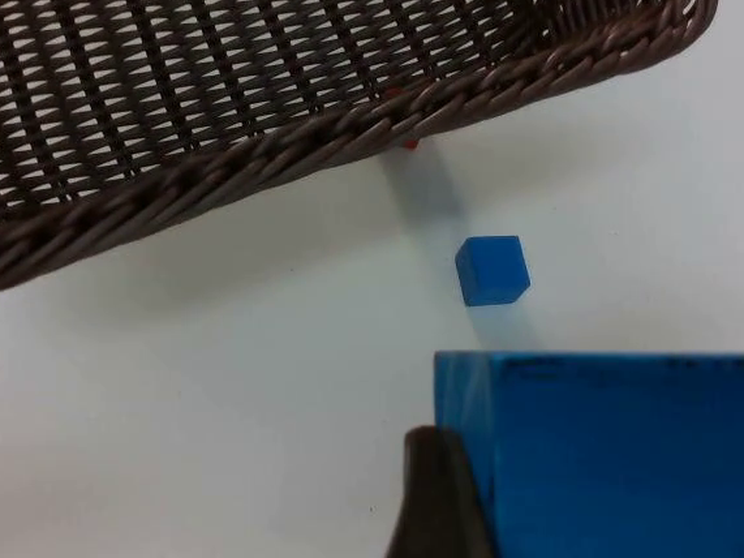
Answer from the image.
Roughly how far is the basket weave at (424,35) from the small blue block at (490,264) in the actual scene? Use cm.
approx. 13.6 cm
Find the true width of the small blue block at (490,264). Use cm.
approx. 3.5 cm
